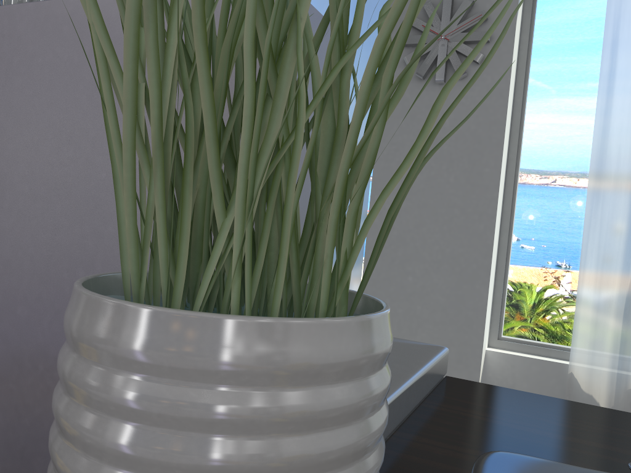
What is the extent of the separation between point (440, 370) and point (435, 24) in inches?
103

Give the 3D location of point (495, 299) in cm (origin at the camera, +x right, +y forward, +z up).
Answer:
(108, 328, -38)

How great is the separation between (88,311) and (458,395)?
0.89 meters

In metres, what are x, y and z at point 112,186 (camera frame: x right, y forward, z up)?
(-0.16, 0.42, 0.04)

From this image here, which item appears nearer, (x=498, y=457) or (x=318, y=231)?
(x=318, y=231)

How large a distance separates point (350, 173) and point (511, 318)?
3.27 metres

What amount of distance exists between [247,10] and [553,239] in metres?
3.31

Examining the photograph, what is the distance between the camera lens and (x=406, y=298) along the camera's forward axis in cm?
325

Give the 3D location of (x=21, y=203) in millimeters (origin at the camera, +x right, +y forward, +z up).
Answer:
(-251, 466, 28)

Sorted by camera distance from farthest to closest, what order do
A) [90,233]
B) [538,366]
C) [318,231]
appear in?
[538,366] > [90,233] > [318,231]

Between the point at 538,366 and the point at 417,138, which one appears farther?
the point at 538,366

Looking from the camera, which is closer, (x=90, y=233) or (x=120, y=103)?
(x=120, y=103)

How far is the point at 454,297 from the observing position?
10.3ft

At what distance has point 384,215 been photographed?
131 inches

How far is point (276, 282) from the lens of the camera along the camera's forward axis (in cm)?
20

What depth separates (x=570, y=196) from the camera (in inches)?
124

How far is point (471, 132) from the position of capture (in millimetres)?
3116

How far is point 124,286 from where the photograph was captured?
25cm

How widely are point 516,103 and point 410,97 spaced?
63 cm

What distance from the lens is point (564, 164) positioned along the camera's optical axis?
125 inches

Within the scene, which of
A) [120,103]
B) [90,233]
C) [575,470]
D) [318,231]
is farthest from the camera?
[575,470]

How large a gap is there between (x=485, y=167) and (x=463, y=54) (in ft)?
2.20

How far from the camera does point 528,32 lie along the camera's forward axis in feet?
10.6
